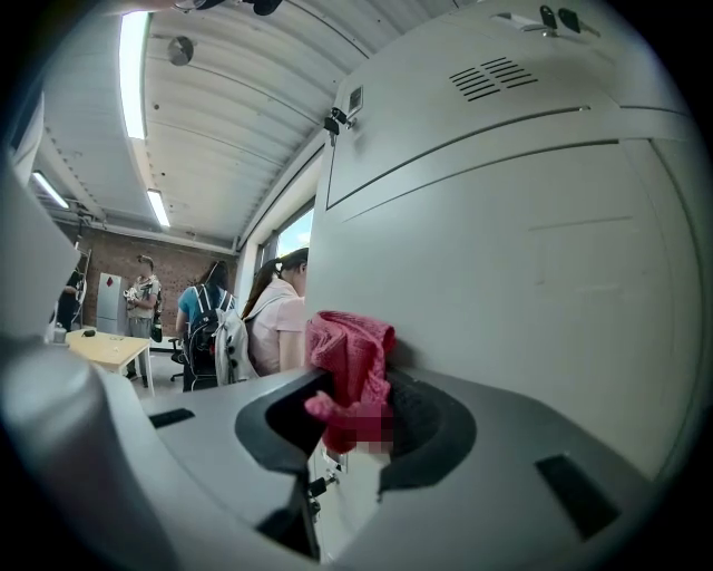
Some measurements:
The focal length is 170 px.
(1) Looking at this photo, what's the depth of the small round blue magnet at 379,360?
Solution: No small round blue magnet visible
(2) Point 426,226 or point 414,383: which one is nearer the camera?
Solution: Point 414,383
(3) Checking: how far is the cloth at 349,356 from my camera right now?
Solution: 9.4 cm
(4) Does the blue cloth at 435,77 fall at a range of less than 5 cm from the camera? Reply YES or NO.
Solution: No blue cloth in view
